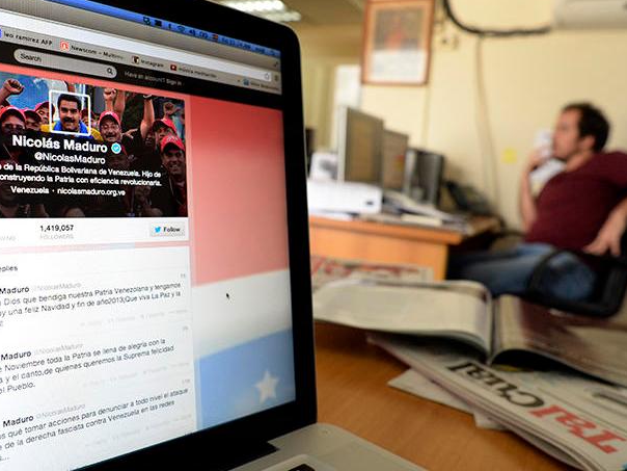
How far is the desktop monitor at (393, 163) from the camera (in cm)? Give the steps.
Opposite edges: (396, 131), (393, 189)
Physical span ≈ 27.3 cm
Apparent span = √((396 − 393)² + (189 − 131)²) = 58 px
Focal length ≈ 500 px
Depth = focal length × physical span ÷ apparent span = 500 × 27.3 ÷ 58 = 235.3 cm
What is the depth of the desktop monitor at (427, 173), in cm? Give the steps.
Opposite edges: (428, 150), (419, 201)
Physical span ≈ 26.9 cm
Apparent span = √((428 − 419)² + (201 − 150)²) = 52 px
Depth = focal length × physical span ÷ apparent span = 500 × 26.9 ÷ 52 = 258.7 cm
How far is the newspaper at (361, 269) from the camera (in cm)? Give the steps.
Opposite edges: (311, 281), (431, 271)
Physical span ≈ 23.6 cm
Apparent span = √((431 − 311)² + (281 − 271)²) = 120 px
Depth = focal length × physical span ÷ apparent span = 500 × 23.6 ÷ 120 = 98.3 cm
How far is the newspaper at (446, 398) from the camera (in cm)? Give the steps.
Opposite edges: (395, 377), (504, 428)
Physical span ≈ 12.6 cm
Apparent span = √((504 − 395)² + (428 − 377)²) = 120 px
Depth = focal length × physical span ÷ apparent span = 500 × 12.6 ÷ 120 = 52.5 cm
